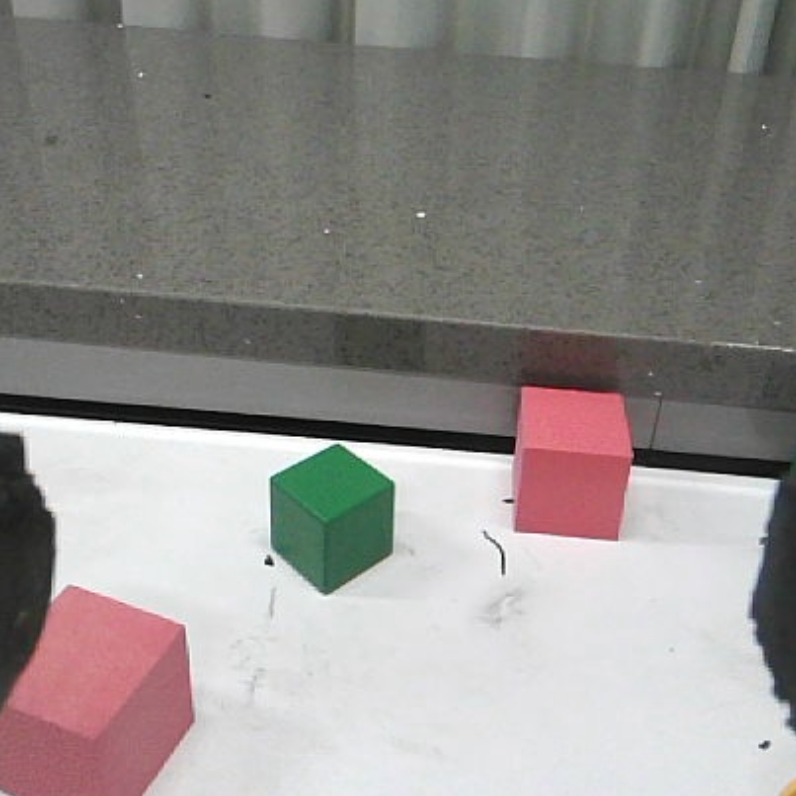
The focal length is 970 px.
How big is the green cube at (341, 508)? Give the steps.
Actual size ≈ 7.4 cm
Opposite edges: (275, 550), (387, 480)
Apparent size = √((387 − 275)² + (550 − 480)²) = 132 px
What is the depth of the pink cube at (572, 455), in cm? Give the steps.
Actual size ≈ 8.1 cm
Opposite edges: (566, 533), (578, 391)
Apparent size = √((578 − 566)² + (533 − 391)²) = 143 px
Depth = focal length × actual size ÷ apparent size = 970 × 8.1 ÷ 143 = 54.9 cm
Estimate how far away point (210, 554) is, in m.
0.524
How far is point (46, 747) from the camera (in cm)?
36.8
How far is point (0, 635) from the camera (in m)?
0.088
